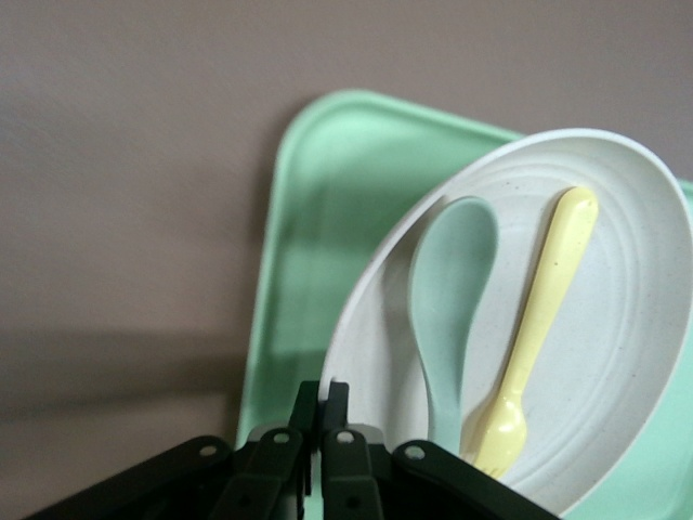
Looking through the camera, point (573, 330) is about 7.7 inches away.
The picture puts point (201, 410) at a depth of 7.2 inches.
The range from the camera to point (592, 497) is 11.5 inches.
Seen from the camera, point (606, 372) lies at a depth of 8.1 inches.
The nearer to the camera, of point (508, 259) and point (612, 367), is point (508, 259).
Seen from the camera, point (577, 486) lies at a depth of 8.2 inches.
